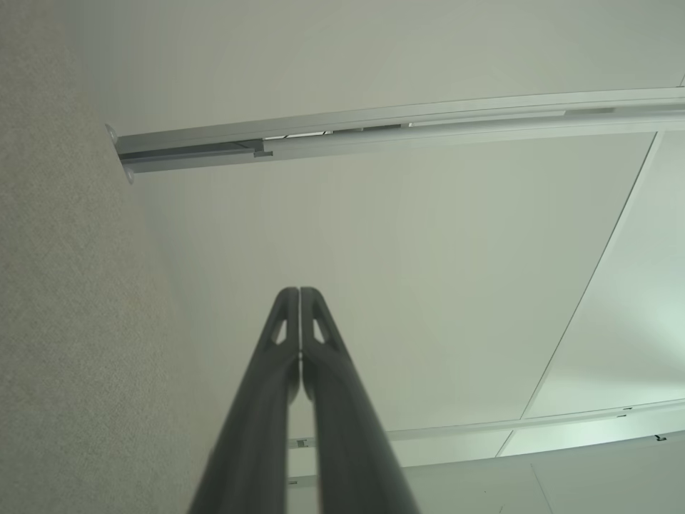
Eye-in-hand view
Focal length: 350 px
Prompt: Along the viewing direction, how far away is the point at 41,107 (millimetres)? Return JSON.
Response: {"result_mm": 206}

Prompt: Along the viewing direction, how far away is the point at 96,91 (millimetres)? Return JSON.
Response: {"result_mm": 494}

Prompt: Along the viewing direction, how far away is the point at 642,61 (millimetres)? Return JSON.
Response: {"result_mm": 635}

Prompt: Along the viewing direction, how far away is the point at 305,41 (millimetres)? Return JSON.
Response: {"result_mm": 526}

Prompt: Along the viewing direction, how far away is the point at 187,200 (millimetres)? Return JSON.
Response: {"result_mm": 634}

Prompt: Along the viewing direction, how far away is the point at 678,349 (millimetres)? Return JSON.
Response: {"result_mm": 1112}

